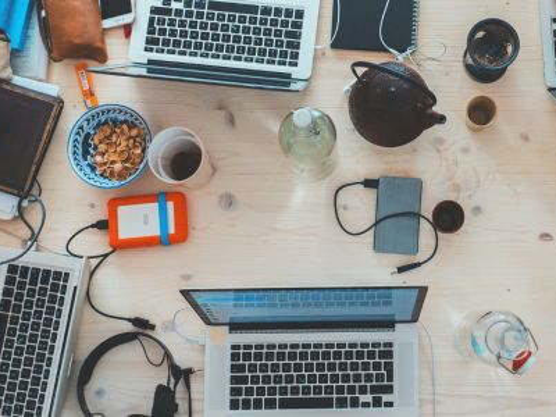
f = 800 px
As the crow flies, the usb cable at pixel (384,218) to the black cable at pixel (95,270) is 0.51 m.
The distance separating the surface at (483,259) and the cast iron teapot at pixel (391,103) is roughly 0.33 m.
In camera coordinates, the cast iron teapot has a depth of 1.24 m.
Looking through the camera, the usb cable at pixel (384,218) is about 1.39 m away.
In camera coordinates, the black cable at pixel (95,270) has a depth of 1.39 m.
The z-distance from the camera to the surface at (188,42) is 1.37 m.
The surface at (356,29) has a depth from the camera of 1.43 m.
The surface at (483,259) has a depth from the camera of 1.39 m.
